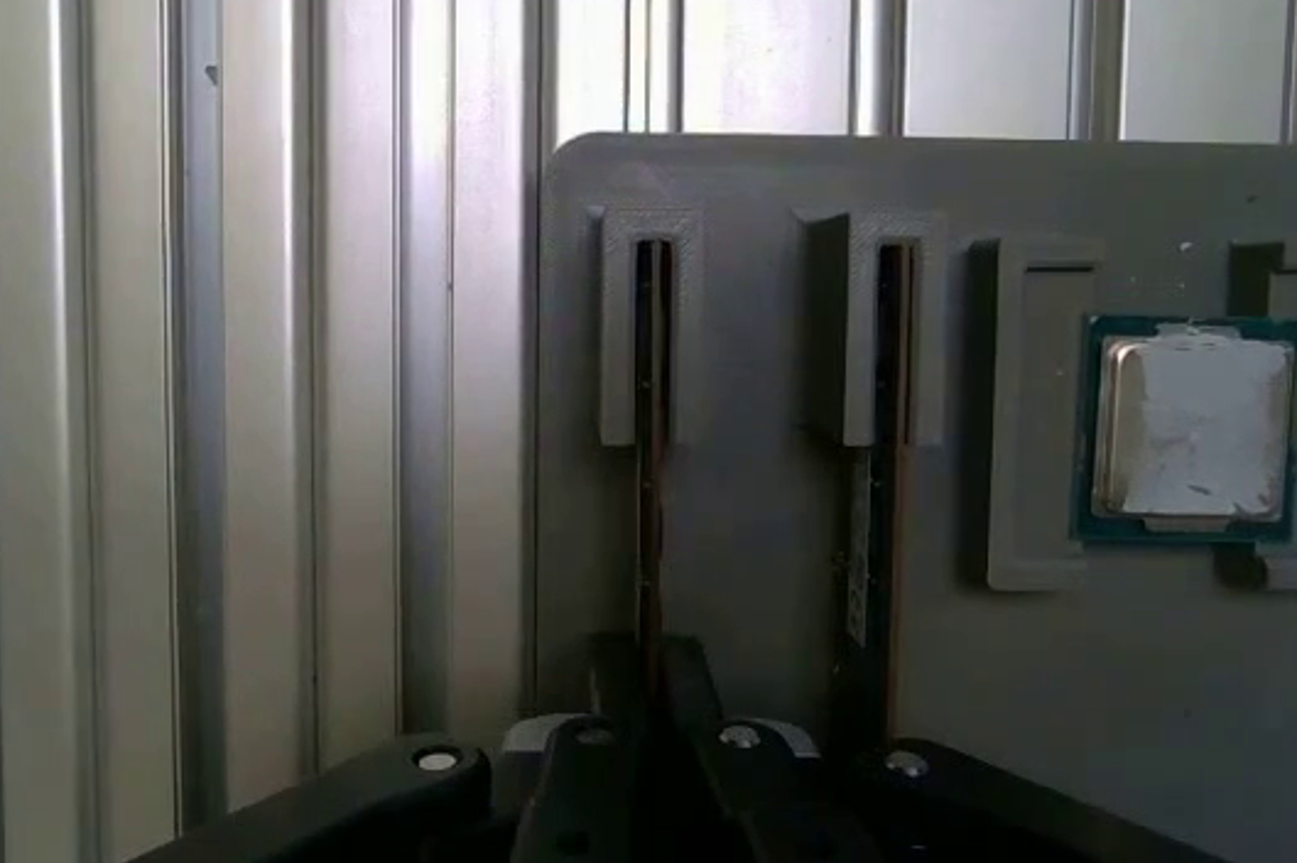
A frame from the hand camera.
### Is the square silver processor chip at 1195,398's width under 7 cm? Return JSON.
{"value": true}

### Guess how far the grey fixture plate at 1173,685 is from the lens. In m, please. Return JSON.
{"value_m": 0.169}

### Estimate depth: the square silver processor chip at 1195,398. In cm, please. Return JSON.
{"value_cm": 15.3}

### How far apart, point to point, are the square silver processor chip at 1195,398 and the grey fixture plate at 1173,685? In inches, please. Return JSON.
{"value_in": 2.1}

